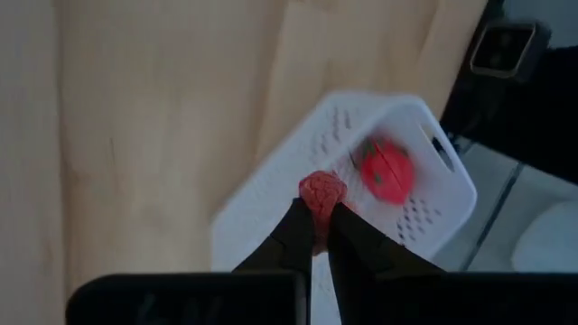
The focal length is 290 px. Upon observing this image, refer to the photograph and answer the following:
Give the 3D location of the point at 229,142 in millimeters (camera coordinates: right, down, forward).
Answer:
(-50, -19, 238)

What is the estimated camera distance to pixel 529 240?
215.3 cm

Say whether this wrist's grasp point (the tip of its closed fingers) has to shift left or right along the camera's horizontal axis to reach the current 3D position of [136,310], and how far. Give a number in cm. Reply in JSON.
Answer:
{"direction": "left", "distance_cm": 2.9}

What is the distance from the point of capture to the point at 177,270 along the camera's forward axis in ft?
0.878

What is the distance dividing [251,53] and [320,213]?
6.36 inches

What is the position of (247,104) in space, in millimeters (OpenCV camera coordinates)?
(-34, -48, 231)

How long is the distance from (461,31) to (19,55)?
1.135 ft

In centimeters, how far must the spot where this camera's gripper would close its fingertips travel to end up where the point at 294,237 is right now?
3.7

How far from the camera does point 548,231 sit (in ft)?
6.834

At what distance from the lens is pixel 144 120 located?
0.684ft

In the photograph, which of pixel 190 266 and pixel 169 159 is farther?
pixel 190 266

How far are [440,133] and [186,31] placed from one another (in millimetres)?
187

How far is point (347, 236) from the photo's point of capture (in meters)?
0.075

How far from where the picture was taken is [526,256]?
2.174 m

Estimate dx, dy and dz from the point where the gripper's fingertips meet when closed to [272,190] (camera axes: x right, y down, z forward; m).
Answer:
(-0.027, 0.004, 0.153)

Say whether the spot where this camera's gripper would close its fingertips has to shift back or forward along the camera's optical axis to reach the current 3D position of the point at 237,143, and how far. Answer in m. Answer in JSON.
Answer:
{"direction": "forward", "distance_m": 0.131}

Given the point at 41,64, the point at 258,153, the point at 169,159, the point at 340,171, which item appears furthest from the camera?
the point at 340,171

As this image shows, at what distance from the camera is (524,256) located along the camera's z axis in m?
2.189

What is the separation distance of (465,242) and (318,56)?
2.163m

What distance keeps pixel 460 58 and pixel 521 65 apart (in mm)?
55

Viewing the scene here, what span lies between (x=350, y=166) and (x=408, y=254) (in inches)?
8.62

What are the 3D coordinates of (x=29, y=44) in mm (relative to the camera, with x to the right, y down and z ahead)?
(-153, -71, 170)

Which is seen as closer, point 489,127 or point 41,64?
point 41,64

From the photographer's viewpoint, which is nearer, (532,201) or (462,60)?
(462,60)

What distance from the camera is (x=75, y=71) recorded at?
182 millimetres

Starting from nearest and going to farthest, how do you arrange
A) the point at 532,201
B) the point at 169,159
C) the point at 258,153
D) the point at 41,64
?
the point at 41,64
the point at 169,159
the point at 258,153
the point at 532,201

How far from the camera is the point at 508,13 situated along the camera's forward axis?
28.0 centimetres
